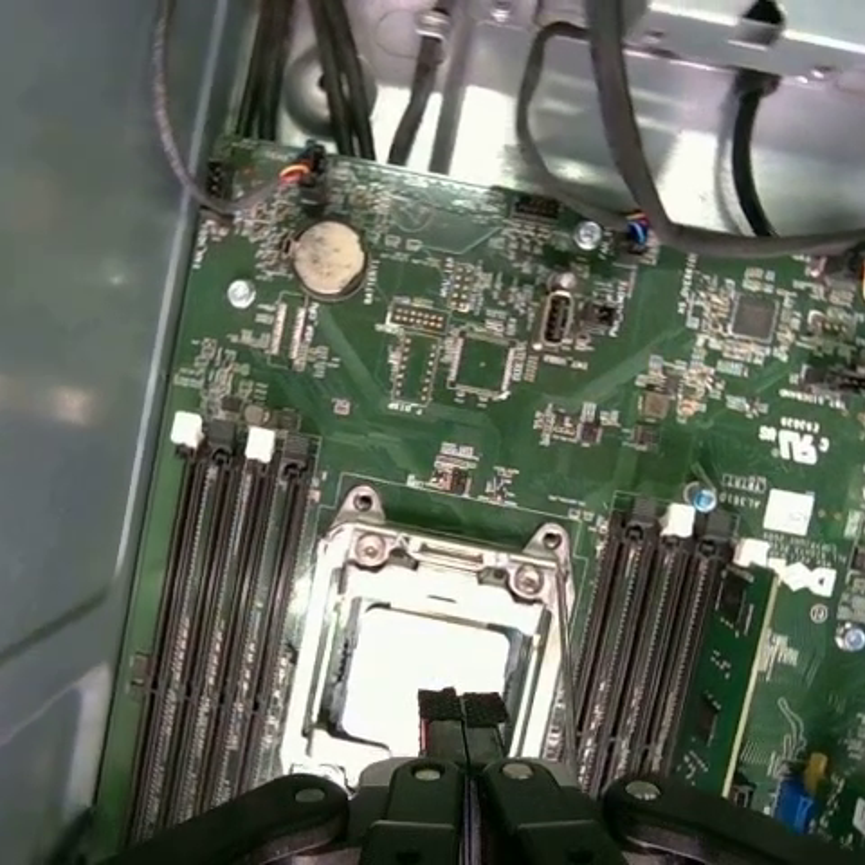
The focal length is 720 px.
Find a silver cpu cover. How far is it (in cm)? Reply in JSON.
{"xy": [411, 611], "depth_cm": 20.4}
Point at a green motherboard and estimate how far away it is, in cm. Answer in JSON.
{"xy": [476, 355], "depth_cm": 20.6}
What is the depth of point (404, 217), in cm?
20.4
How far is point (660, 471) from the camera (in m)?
0.207
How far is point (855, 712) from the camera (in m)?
0.209
